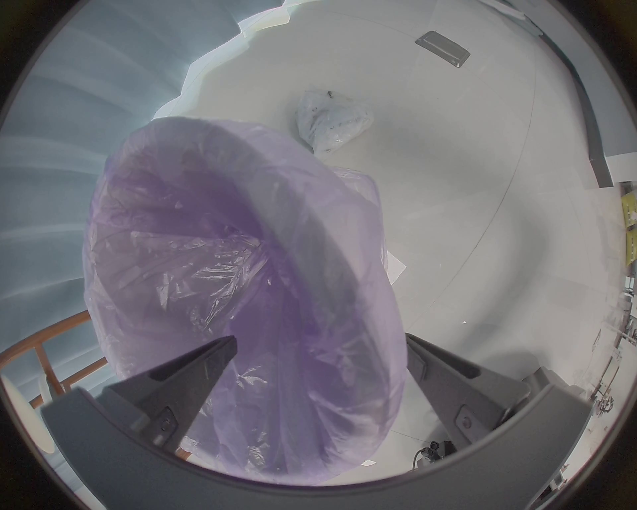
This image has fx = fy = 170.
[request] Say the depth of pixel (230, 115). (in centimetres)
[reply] About 27.9 centimetres
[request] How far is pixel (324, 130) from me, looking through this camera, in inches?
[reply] About 8.0 inches
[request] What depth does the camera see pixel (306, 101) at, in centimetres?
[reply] About 21.0 centimetres
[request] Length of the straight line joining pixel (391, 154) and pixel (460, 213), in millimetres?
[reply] About 154 millimetres
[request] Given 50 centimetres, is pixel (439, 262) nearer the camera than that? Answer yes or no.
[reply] Yes
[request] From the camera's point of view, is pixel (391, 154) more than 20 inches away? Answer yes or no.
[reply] No
